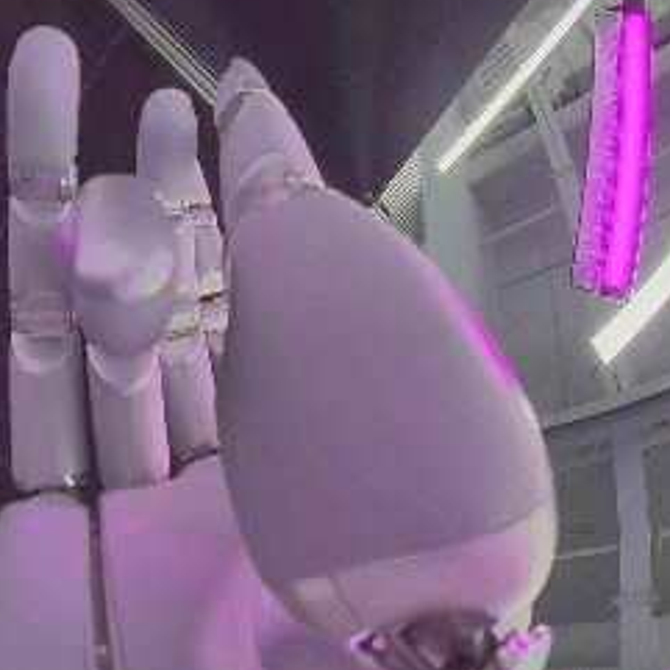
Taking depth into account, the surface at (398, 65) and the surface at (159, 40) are 33.5 in apart.
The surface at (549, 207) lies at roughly 104.6 in from the camera.
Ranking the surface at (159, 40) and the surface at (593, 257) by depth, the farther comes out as the surface at (159, 40).
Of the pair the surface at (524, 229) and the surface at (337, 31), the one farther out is the surface at (524, 229).
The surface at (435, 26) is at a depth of 44.3 in.
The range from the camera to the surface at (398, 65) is 47.8 in.
